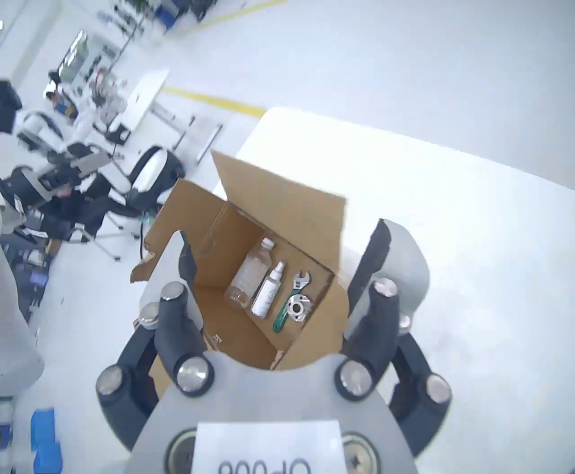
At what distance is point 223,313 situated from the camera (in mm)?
494

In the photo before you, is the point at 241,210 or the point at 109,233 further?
the point at 109,233

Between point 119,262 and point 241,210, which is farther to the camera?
point 119,262

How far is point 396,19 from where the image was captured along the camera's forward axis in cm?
133.6

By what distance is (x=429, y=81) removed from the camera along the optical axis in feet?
3.596

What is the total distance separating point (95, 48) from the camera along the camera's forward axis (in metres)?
4.393

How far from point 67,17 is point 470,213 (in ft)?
24.896

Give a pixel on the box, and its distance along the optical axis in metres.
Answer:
(198, 212), 0.441 metres

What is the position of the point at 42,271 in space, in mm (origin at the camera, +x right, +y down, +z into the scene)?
(-4330, 738, 3641)

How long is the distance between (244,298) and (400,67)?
1.574m

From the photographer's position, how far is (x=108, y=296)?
7.339 feet

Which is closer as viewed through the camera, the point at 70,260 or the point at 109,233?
the point at 109,233

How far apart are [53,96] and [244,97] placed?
3721mm

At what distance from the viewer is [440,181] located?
393 millimetres

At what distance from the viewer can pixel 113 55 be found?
4647 millimetres

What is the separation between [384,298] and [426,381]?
29 millimetres

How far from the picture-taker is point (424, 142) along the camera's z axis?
1.405 ft

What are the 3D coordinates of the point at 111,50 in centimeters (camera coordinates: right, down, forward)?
(-392.7, -421.5, 457.9)
